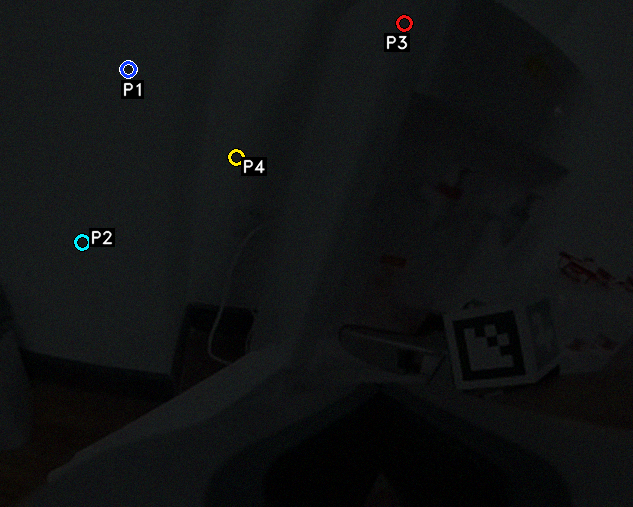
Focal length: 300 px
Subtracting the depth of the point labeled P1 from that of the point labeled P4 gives 12.6 inches.
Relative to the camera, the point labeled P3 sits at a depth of 7.8 inches.
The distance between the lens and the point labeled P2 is 15.8 inches.
